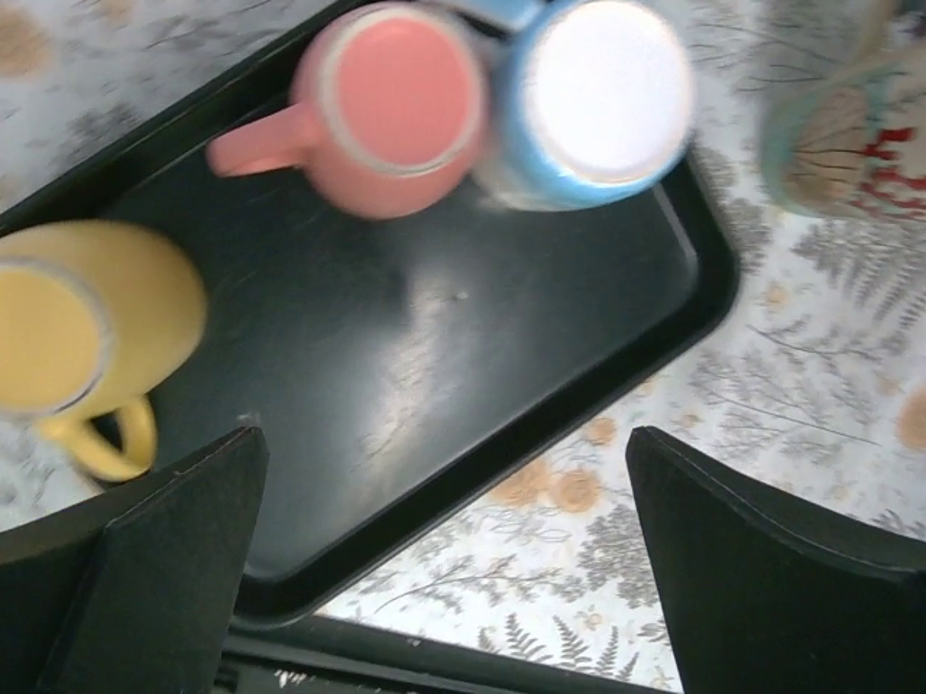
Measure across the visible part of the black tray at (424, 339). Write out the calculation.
Real span ~ 23.8 cm
Opposite edges: (227, 72), (505, 473)
Span in the image = sqrt((505 - 227)**2 + (473 - 72)**2) = 488 px
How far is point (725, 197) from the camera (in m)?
0.36
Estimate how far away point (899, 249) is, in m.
0.39
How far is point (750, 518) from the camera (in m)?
0.09
